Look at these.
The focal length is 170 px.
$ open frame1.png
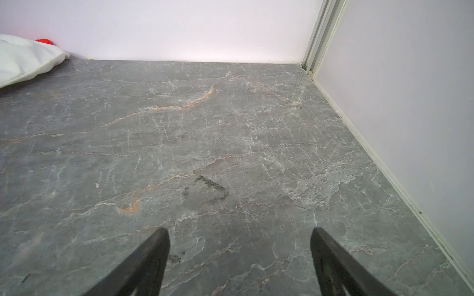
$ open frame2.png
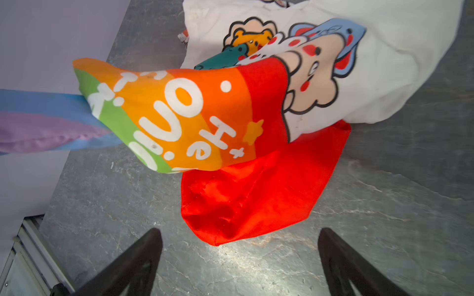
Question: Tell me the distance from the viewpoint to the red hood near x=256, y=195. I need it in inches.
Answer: About 8.5 in

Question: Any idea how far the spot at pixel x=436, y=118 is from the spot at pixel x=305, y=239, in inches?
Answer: About 7.5 in

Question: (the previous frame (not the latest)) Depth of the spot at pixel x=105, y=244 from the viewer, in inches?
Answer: About 5.7 in

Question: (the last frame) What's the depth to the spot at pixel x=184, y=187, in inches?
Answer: About 10.1 in

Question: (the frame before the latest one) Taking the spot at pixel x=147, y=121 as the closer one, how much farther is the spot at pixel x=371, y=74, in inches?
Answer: About 1.5 in

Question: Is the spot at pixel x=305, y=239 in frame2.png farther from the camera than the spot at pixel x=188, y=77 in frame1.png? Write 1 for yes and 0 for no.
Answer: 0

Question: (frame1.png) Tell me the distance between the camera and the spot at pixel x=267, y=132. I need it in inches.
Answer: About 9.8 in

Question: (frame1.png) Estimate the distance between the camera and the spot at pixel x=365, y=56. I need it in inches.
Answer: About 11.6 in

